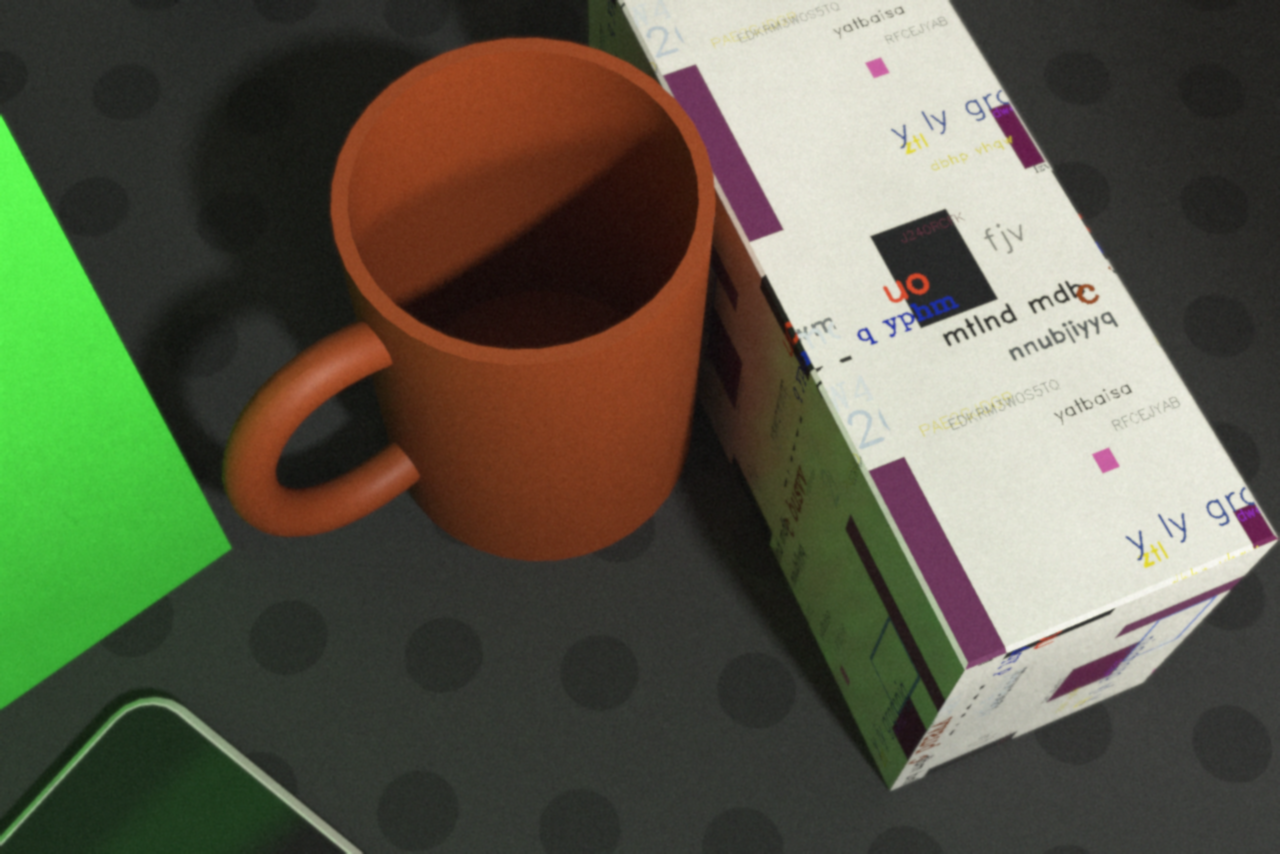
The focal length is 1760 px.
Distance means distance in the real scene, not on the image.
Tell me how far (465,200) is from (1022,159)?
0.116m

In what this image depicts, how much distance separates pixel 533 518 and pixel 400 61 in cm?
14.2

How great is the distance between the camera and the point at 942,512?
0.996ft

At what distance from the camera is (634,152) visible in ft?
1.147

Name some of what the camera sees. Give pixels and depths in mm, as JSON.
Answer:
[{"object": "mug", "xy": [506, 254], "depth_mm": 398}]

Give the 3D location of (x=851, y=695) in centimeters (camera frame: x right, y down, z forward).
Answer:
(4.5, 5.7, 37.2)

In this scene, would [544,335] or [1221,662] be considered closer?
[1221,662]

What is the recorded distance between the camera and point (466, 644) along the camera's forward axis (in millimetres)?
382

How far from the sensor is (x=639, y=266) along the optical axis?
1.270 feet

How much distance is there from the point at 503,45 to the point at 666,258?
0.061m

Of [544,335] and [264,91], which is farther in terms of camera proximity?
[264,91]

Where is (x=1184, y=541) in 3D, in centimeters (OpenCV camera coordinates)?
(9.3, 2.0, 30.2)

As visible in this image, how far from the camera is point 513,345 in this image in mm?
409

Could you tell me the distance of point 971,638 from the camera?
0.965ft

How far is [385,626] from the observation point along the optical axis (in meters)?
0.384

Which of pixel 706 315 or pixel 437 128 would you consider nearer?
pixel 437 128

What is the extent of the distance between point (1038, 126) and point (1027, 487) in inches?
6.48

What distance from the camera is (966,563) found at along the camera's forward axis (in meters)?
0.300
